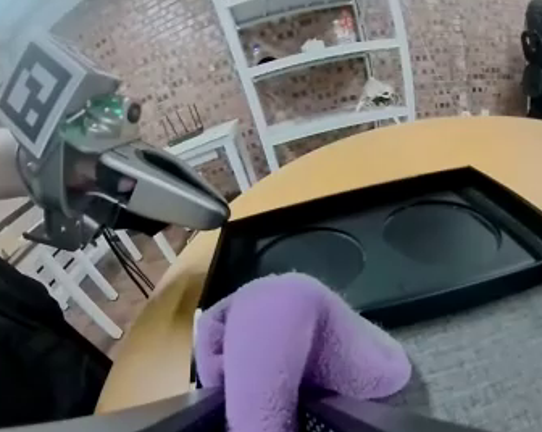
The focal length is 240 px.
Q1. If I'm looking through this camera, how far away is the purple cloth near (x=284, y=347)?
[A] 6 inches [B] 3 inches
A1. B

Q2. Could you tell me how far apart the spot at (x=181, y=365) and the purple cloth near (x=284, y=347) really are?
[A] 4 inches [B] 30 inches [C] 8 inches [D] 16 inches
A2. A

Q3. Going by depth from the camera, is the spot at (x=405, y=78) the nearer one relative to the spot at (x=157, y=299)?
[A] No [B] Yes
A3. A

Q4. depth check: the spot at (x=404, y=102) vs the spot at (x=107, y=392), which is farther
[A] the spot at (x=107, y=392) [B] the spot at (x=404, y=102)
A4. B

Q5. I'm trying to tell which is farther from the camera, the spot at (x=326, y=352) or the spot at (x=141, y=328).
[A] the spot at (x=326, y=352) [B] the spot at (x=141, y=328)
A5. B

